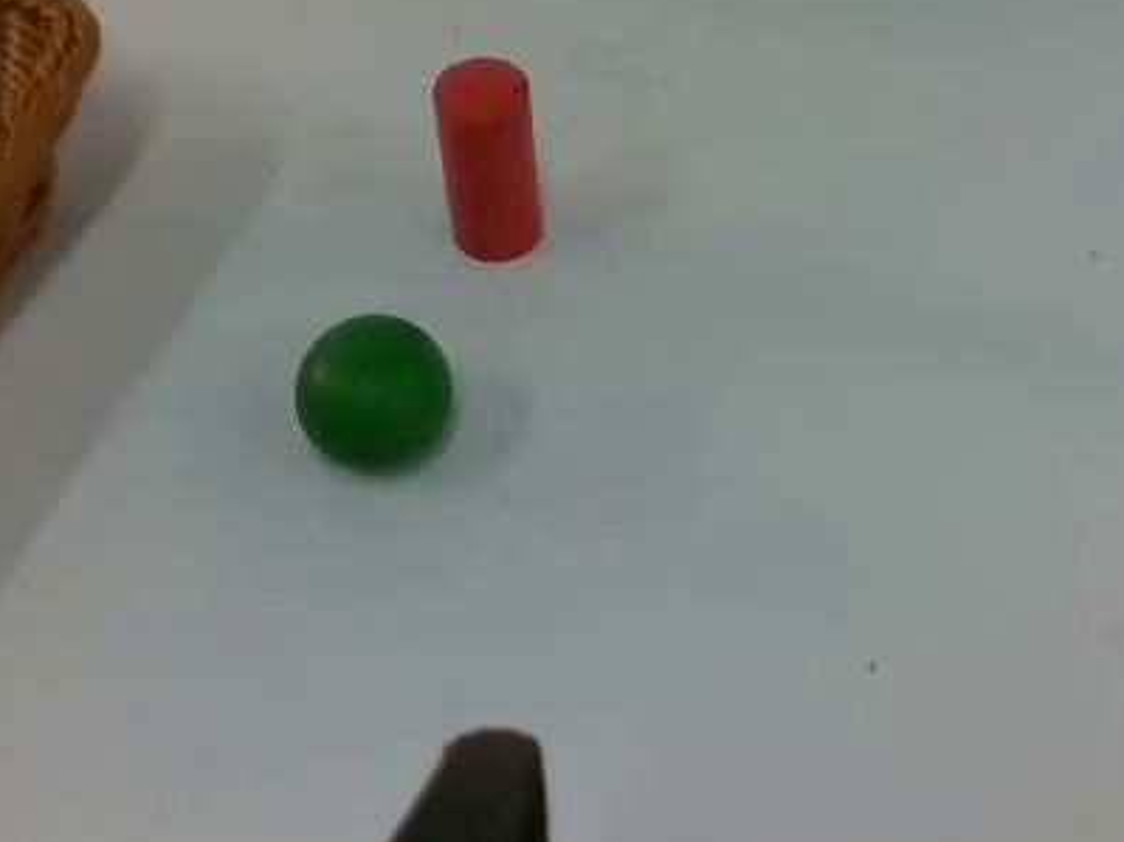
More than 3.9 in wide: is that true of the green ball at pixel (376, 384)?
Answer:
no
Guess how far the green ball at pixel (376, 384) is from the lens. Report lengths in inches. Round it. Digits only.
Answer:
19
